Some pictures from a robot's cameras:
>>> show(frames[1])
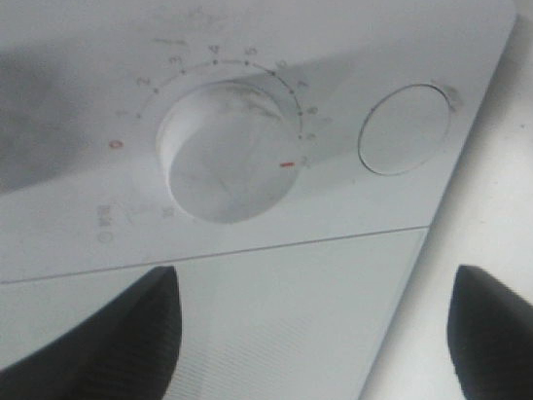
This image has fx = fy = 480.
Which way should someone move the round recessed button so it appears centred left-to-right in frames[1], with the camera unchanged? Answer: Left
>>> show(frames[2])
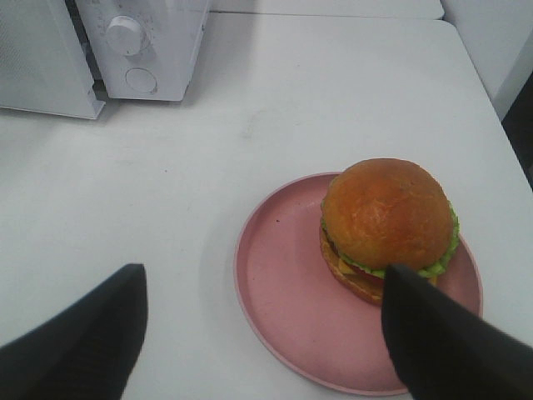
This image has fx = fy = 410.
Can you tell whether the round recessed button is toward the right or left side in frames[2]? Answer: Left
